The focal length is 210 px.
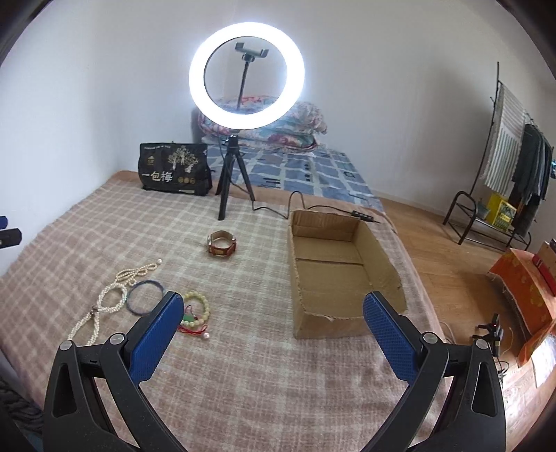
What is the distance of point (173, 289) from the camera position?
1.006 ft

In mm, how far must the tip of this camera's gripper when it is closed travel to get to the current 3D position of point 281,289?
222

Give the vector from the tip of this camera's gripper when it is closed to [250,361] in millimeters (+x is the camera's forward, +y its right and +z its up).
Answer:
(105, -31, -128)

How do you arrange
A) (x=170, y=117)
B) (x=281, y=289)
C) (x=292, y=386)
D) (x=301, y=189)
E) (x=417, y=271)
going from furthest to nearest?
(x=417, y=271), (x=170, y=117), (x=301, y=189), (x=281, y=289), (x=292, y=386)

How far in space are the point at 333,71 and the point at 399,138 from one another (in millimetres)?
758

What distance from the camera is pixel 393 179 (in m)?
1.620

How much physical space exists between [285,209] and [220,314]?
354mm

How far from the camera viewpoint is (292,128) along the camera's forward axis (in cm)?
109.9

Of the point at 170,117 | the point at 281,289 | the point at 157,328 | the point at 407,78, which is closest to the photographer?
the point at 157,328

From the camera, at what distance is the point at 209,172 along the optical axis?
22.84 inches

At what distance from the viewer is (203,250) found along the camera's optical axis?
1.301 feet

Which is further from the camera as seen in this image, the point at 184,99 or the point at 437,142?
the point at 437,142

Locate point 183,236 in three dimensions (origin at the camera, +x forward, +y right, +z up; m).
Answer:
(0.421, -0.189, -0.012)

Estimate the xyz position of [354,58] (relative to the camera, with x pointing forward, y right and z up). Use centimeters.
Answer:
(113.5, 60.9, 130.6)

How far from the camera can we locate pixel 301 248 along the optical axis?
436 mm

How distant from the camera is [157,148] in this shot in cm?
52.8

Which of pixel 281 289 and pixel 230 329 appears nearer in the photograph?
pixel 230 329

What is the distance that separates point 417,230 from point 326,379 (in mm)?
1487

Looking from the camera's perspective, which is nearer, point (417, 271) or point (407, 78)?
point (417, 271)

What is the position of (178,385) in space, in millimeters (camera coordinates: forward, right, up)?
(188, -113, -184)

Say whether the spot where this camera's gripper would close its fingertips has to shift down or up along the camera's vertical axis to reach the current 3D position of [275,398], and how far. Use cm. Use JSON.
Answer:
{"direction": "down", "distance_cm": 16.0}

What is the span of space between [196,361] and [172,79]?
1.124 m

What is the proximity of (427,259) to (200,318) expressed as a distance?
1284mm

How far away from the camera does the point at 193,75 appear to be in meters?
0.364

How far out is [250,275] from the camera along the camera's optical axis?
361 mm

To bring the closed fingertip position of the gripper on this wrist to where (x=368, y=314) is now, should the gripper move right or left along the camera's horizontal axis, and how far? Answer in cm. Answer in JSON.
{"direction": "right", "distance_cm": 4.9}

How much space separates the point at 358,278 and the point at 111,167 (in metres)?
0.848
